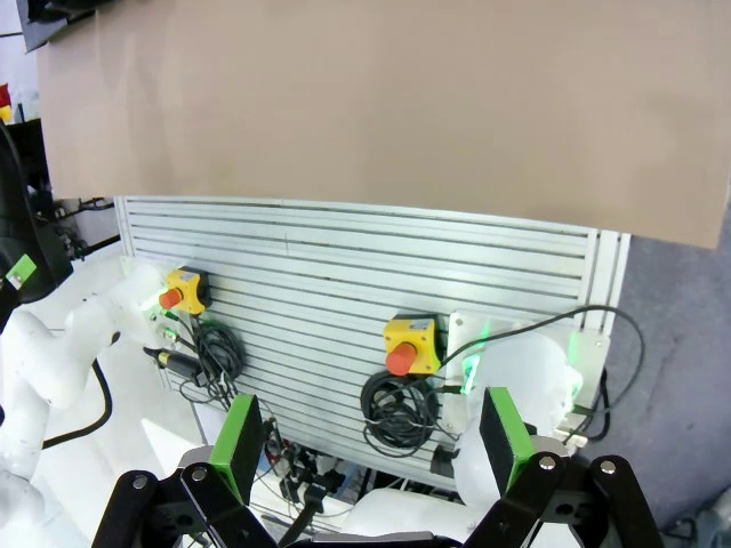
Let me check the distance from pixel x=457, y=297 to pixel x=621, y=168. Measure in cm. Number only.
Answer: 32.3
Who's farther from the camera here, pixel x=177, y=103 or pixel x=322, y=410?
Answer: pixel x=322, y=410
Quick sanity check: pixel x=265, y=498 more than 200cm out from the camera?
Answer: no
